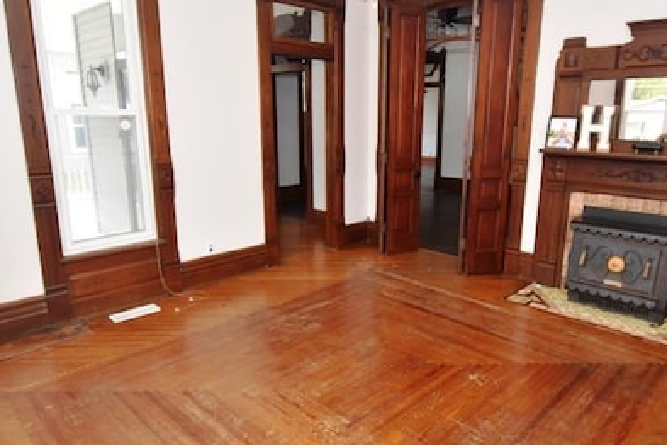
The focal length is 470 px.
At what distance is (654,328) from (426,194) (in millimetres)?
5279

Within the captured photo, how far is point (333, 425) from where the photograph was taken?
2.33 meters

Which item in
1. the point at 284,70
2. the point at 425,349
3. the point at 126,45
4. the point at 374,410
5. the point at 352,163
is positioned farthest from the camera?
the point at 284,70

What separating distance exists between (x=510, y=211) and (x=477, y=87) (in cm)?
117

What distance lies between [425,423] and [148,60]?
318 centimetres

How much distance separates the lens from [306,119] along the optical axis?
5949 mm

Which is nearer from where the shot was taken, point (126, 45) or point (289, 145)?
point (126, 45)

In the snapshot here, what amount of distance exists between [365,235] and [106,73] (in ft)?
10.4

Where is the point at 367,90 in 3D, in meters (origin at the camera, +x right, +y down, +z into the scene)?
(0.39, -1.48, 5.33)

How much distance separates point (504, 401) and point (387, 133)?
3.09 m

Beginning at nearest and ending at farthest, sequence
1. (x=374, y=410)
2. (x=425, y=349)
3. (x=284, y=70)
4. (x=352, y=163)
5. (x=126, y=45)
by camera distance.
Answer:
(x=374, y=410)
(x=425, y=349)
(x=126, y=45)
(x=352, y=163)
(x=284, y=70)

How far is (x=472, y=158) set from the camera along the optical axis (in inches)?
167

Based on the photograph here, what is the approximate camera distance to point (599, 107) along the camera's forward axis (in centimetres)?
363

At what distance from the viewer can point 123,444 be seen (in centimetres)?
222

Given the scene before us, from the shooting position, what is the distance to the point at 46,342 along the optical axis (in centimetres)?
324

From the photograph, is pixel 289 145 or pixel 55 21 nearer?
pixel 55 21

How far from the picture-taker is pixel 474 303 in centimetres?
378

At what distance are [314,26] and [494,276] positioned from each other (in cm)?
332

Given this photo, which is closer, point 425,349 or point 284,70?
point 425,349

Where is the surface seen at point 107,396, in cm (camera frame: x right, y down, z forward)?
(-121, 94, 260)

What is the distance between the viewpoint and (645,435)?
2.21 m

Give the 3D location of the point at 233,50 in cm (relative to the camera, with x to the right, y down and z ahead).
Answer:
(-85, -148, 410)

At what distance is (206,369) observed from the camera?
2.86 metres
